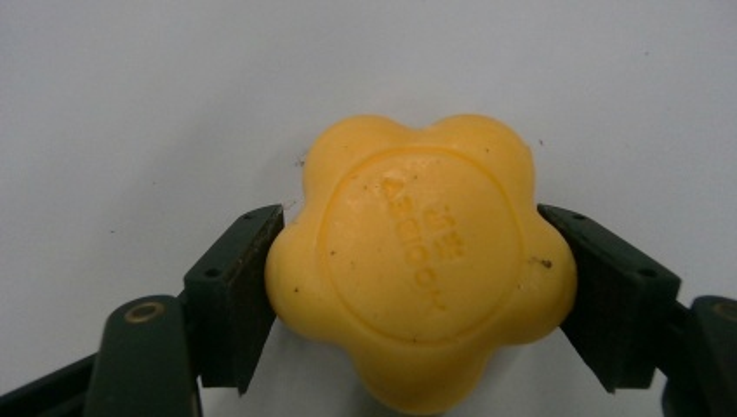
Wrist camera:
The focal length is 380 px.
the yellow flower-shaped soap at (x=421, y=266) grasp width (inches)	2.0
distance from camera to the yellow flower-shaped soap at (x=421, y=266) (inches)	2.5
